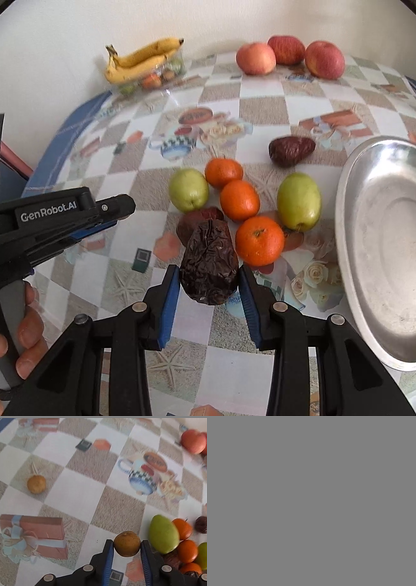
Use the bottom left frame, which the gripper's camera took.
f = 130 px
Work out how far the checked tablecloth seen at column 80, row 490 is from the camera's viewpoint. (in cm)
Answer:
18 centimeters
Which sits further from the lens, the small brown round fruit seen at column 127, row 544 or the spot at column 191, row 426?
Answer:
the spot at column 191, row 426
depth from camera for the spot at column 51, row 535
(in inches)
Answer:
6 inches
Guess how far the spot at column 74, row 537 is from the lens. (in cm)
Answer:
15 centimeters
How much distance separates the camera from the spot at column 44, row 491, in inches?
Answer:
6 inches
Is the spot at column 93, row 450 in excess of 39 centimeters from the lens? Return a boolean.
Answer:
false
